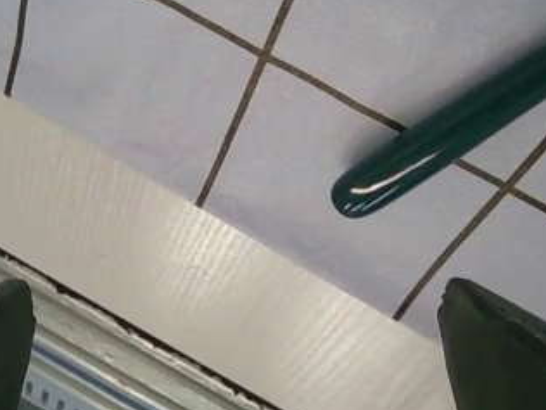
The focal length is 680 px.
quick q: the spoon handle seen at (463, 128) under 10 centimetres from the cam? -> no
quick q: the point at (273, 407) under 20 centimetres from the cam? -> no
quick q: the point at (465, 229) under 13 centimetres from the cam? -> no
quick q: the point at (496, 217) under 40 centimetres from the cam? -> yes
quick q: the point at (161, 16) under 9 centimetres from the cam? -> no
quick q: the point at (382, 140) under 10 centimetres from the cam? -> no
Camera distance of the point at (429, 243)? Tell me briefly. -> Seen from the camera, the point at (429, 243) lies at a depth of 22.8 centimetres.
